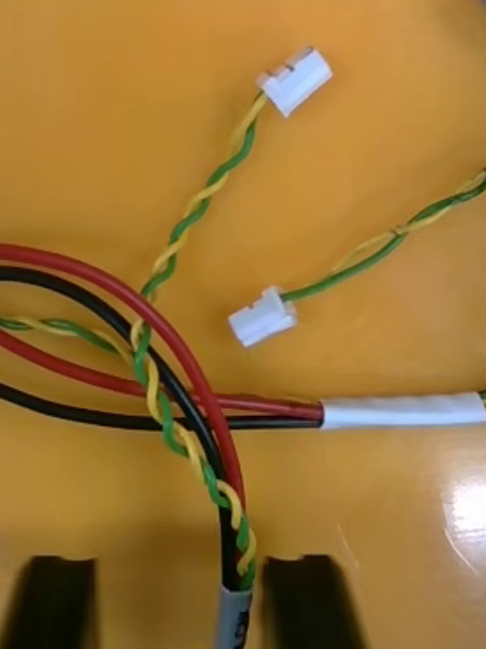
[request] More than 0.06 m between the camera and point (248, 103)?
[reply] Yep.
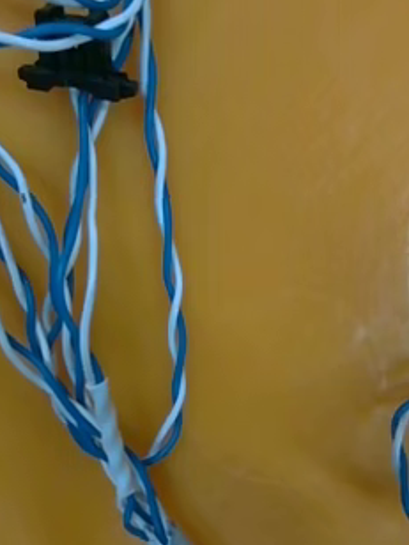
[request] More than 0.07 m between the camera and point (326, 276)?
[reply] Yep.
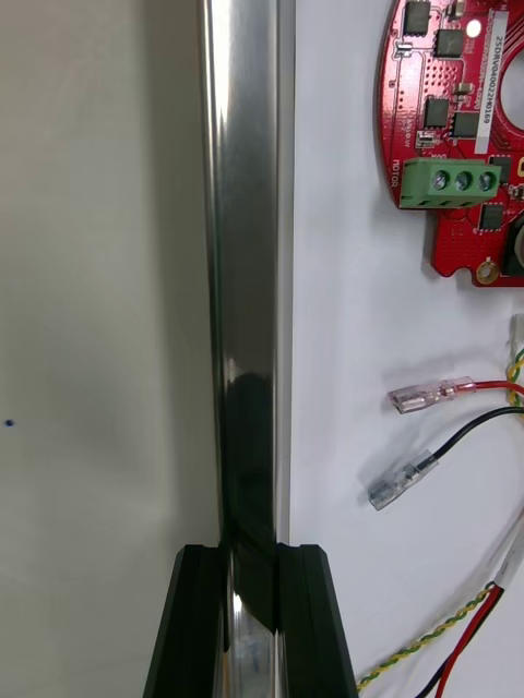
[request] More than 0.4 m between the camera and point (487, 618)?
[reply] Nope.
